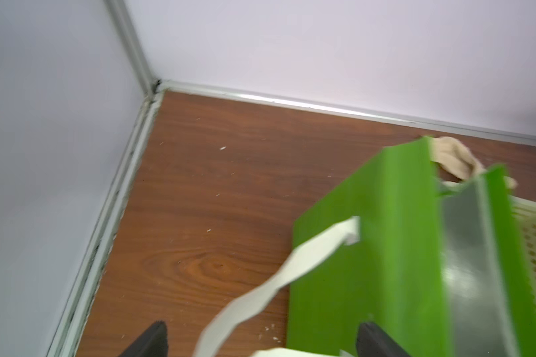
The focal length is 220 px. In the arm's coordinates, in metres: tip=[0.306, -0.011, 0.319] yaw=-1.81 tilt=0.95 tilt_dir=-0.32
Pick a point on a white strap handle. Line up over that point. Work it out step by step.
White strap handle: pixel (285, 270)
Where the gripper would land: (238, 322)
Error right in the image ≈ 0.024 m
Error up in the image ≈ 0.032 m
Image right, in the arm's axes = (cos(yaw), sin(yaw)) = (cos(-1.81), sin(-1.81)) = (-0.237, -0.972)
Image up, in the arm's axes = (-sin(yaw), cos(yaw)) = (0.972, -0.237)
Move = error right × image right + error up × image up = 0.024 × (-0.237, -0.972) + 0.032 × (0.972, -0.237) = (0.025, -0.031) m
Goal = tip + move = (0.306, -0.011) + (0.025, -0.031) = (0.331, -0.042) m
Length of the move = √(0.025² + (-0.031)²) = 0.040 m
Lined up before the move (within 0.02 m)? 0.040 ≥ 0.02, so no
